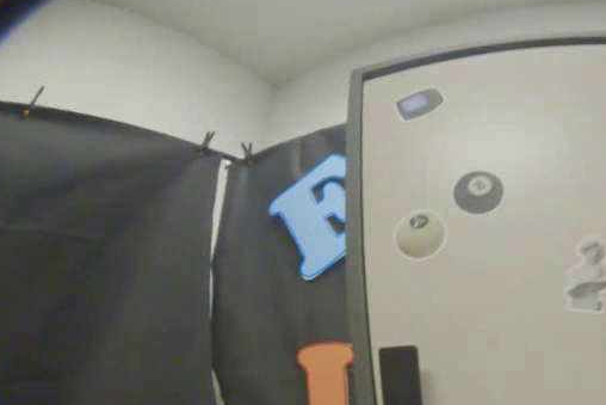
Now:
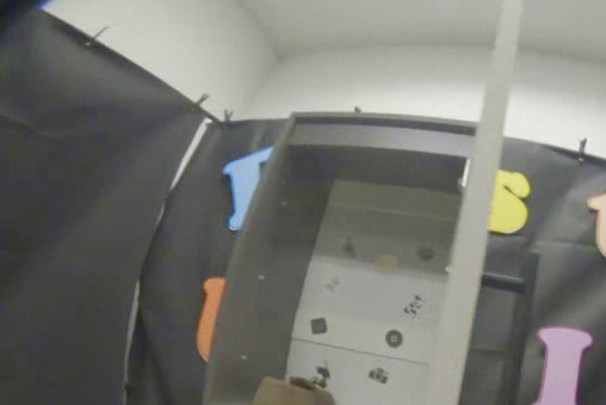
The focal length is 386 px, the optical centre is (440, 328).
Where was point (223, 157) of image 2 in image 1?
[263, 196]
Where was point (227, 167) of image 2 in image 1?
[273, 207]
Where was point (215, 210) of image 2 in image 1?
[277, 262]
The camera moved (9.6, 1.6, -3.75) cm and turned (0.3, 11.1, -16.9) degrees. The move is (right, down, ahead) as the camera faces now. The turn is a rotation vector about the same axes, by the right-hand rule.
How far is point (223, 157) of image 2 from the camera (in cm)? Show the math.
Match in image 1: (263, 196)
Lens distortion: too large to triangulate
Depth by eye ≈ 112.0 cm
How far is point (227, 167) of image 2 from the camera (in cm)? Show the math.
Match in image 1: (273, 207)
Lens distortion: too large to triangulate
Depth by eye ≈ 110.4 cm
